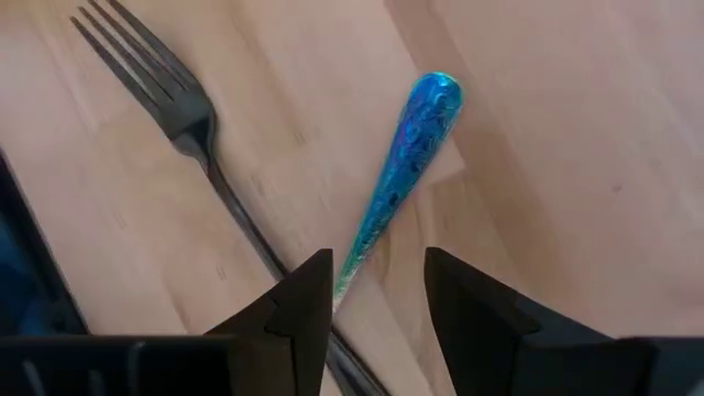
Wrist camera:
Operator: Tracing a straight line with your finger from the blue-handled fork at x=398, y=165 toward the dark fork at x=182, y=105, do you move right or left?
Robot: left
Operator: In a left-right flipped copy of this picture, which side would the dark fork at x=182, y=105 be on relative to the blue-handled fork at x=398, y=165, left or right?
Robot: right
